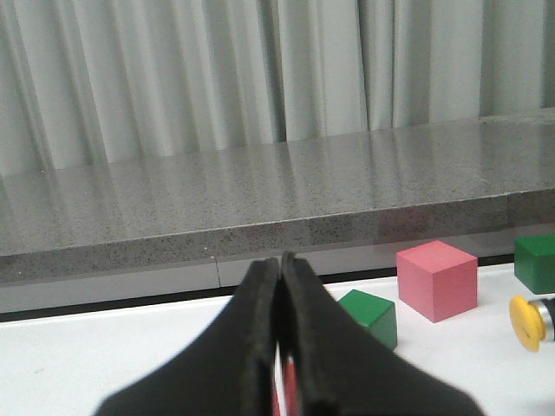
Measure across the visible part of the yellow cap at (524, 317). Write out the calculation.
Physical size ~ 3.8 cm
Edges: (515, 296), (539, 347)
Apparent size = sqrt((539 - 515)**2 + (347 - 296)**2) = 56 px
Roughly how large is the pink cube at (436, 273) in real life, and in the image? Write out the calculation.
Physical size ~ 9.4 cm
Edges: (436, 241), (436, 321)
Apparent size = 321 - 241 = 80 px
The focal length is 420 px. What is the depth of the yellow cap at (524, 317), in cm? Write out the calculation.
Depth = focal length * physical size / apparent size = 420 * 3.8 / 56 = 28.5 cm
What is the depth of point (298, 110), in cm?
116.5
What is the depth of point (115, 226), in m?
0.61
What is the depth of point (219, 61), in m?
1.14
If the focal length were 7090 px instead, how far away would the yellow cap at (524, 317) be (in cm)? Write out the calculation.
Depth = focal length * physical size / apparent size = 7090 * 3.8 / 56 = 481.1 cm
